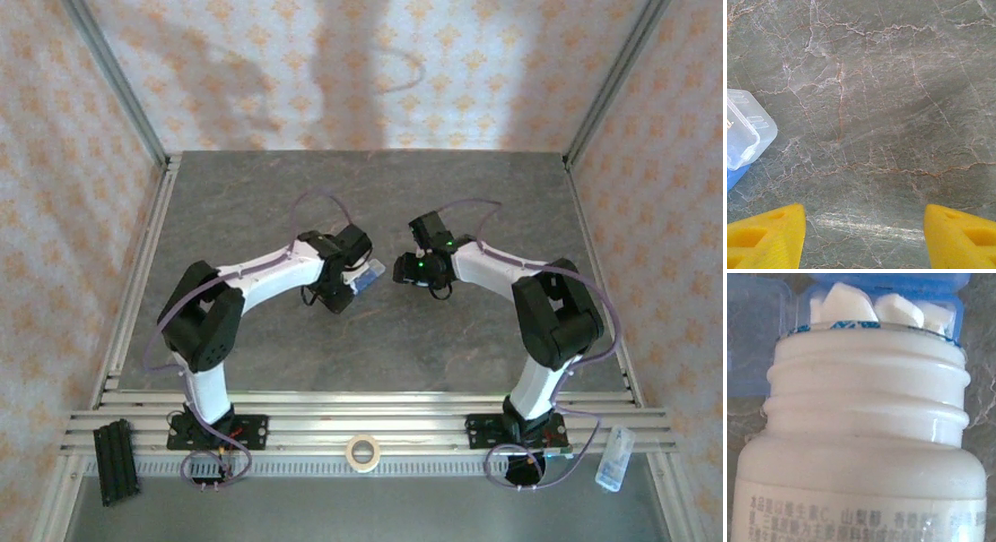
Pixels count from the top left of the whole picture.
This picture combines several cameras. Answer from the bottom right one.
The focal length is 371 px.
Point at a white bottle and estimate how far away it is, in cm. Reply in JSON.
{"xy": [860, 490], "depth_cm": 5.0}
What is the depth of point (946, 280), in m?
0.085
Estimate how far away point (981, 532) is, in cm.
6.2
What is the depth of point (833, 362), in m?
0.056
